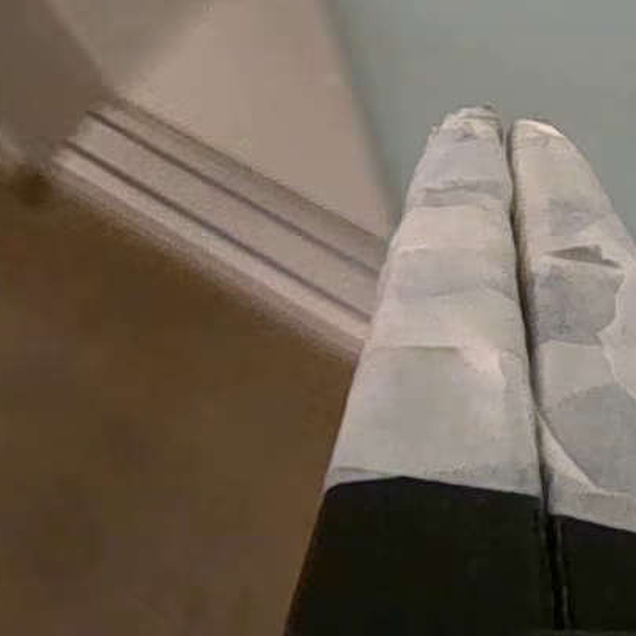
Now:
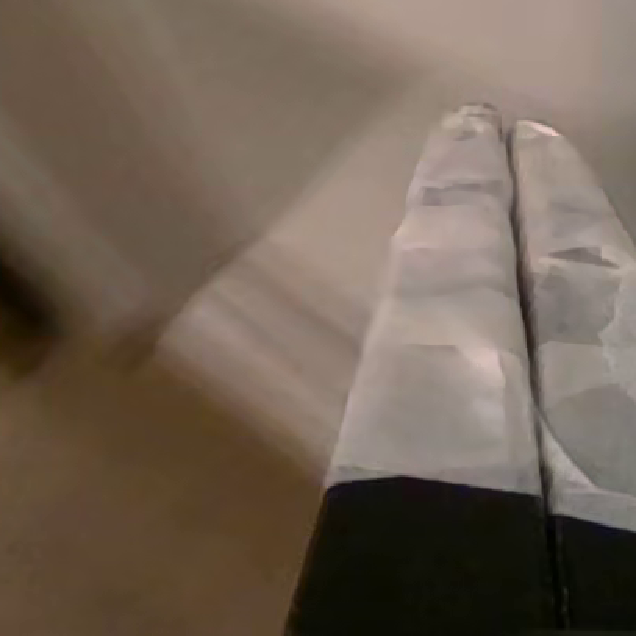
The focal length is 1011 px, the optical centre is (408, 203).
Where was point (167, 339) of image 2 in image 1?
[49, 186]
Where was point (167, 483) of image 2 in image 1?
[60, 306]
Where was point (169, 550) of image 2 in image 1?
[64, 357]
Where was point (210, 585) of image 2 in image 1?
[99, 379]
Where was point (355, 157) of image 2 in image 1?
[200, 25]
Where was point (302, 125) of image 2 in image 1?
out of view
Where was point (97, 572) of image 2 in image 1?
[4, 380]
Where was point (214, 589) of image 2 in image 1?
[103, 382]
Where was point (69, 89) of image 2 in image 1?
out of view
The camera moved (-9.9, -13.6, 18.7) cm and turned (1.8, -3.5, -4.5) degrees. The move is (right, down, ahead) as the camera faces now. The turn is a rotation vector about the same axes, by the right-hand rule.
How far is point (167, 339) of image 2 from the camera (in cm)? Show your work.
Same point in image 1: (49, 186)
Lens distortion: small
Without the rotation = (49, 186) rotated by (-1.8, 3.5, 4.5) degrees = (118, 193)
Shift in y = 193 - 339 = -146 px
Pixels from centre = 193 - 203 = -10 px
Depth = (focal length * move down - pixels from centre * move ahead) / shift = (1011 * (-13.6) - (-10) * 18.7) / (-146) = (-13749.6 - (-187)) / (-146) = -13562.6 / (-146) = 92.9 cm
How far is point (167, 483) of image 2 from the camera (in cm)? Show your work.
Same point in image 1: (60, 306)
Lens distortion: small
Without the rotation = (60, 306) rotated by (-1.8, 3.5, 4.5) degrees = (119, 311)
Shift in y = 311 - 483 = -172 px
Pixels from centre = 311 - 203 = 108 px
Depth = (focal length * move down - pixels from centre * move ahead) / shift = (1011 * (-13.6) - 108 * 18.7) / (-172) = (-13749.6 - 2019.6) / (-172) = -15769.2 / (-172) = 91.7 cm
